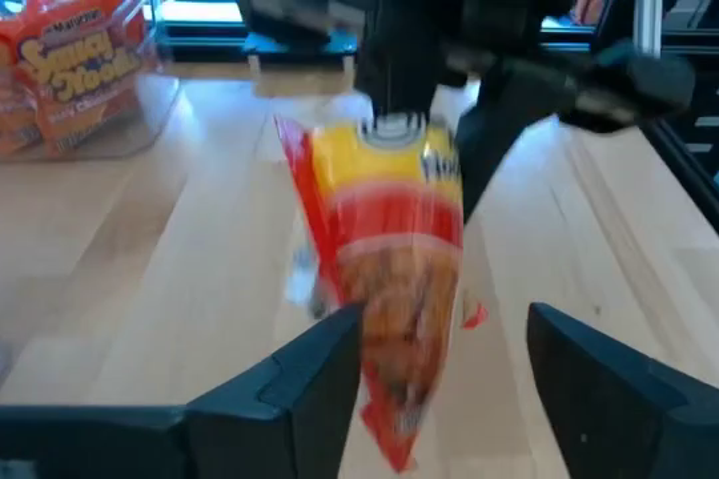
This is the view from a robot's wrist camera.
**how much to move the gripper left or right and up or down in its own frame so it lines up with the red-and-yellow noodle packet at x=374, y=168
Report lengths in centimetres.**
The alignment correction needed for the red-and-yellow noodle packet at x=374, y=168 in the gripper's frame is 1.9 centimetres left and 3.2 centimetres up.

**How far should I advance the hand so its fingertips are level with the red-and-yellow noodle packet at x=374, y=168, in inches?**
Around 1.3 inches to go.

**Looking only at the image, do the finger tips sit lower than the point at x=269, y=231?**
Yes.

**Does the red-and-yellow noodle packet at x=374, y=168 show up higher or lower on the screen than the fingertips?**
The red-and-yellow noodle packet at x=374, y=168 is higher in the image.

